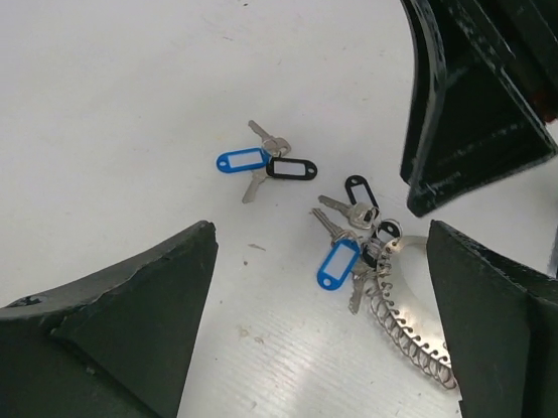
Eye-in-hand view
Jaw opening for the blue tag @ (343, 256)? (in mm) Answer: 22
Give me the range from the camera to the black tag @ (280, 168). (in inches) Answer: 14.4
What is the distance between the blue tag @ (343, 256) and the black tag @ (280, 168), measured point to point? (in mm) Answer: 100
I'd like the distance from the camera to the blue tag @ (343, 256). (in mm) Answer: 332
